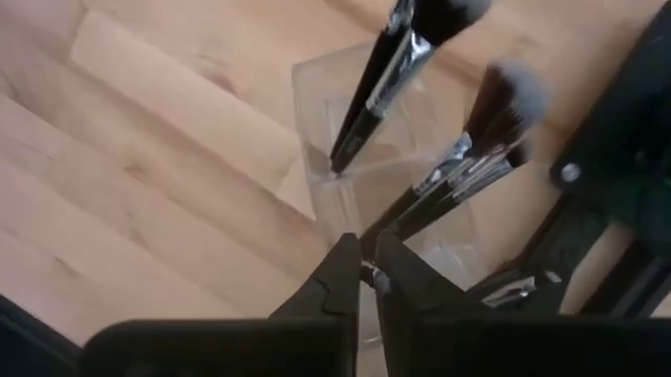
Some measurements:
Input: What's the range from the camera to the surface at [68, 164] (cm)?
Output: 26.6 cm.
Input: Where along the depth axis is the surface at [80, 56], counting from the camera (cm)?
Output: 25.5 cm.
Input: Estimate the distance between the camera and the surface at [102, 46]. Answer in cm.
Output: 25.2 cm.
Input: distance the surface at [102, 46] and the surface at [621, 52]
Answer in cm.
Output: 35.6 cm.
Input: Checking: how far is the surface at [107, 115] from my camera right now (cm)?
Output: 25.8 cm.
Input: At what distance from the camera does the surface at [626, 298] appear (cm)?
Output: 21.1 cm.
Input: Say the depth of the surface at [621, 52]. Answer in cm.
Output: 21.1 cm.
